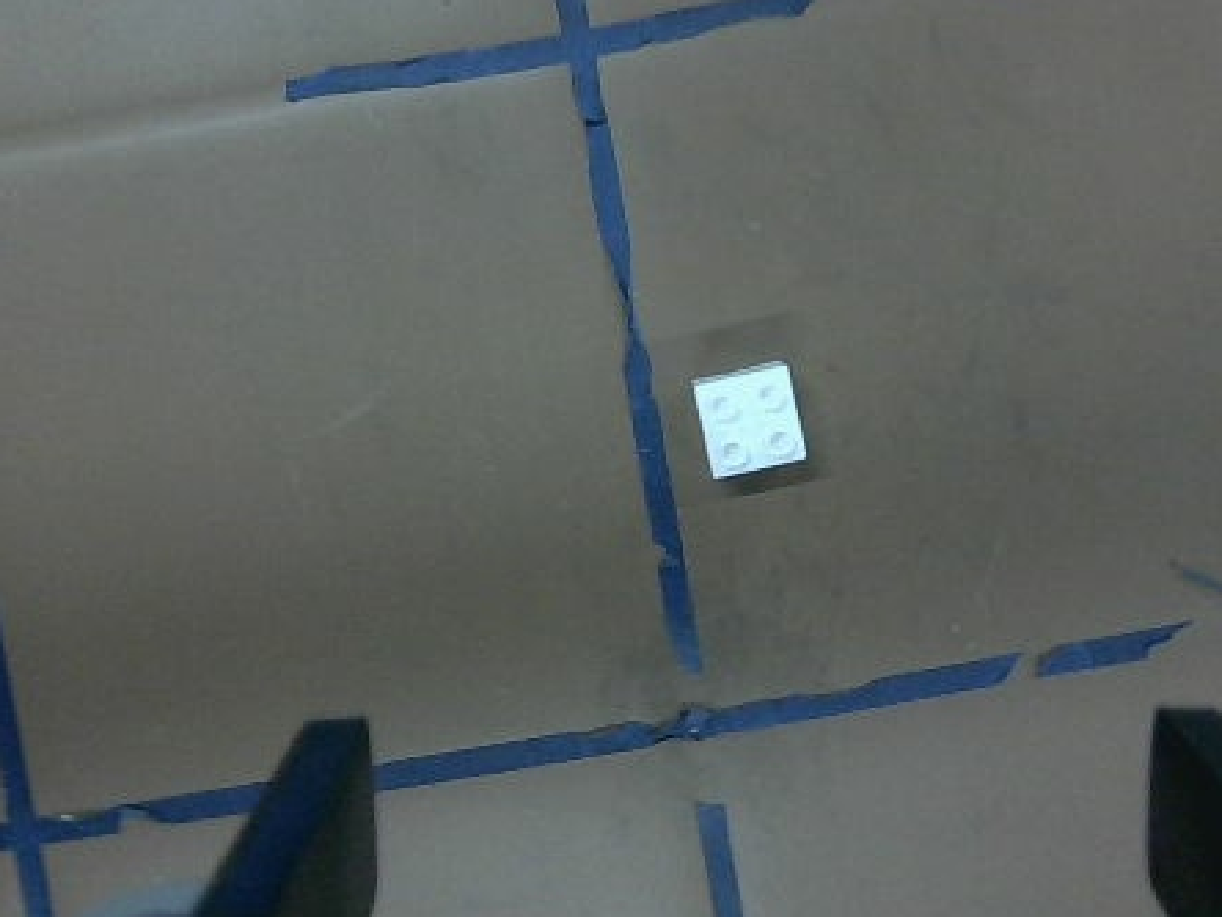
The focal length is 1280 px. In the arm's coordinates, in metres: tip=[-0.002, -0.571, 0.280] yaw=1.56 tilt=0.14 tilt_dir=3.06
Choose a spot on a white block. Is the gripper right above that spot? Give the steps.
White block: at (749, 419)
Spot straight below the gripper: (692, 472)
Error right in the picture ~ 0.019 m
Error up in the picture ~ 0.019 m
Picture right, in the arm's axes = (cos(yaw), sin(yaw)) = (cos(1.56), sin(1.56)) = (0.011, 1.000)
Picture up, in the arm's axes = (-sin(yaw), cos(yaw)) = (-1.000, 0.011)
Move = error right * picture right + error up * picture up = 0.019 * (0.011, 1.000) + 0.019 * (-1.000, 0.011) = (-0.019, 0.019) m
Goal = tip + move = (-0.002, -0.571) + (-0.019, 0.019) = (-0.021, -0.552) m
Distance to move = sqrt((-0.019)**2 + 0.019**2) = 0.027 m
Lined up (within 0.02 m)? 0.027 >= 0.02, so no
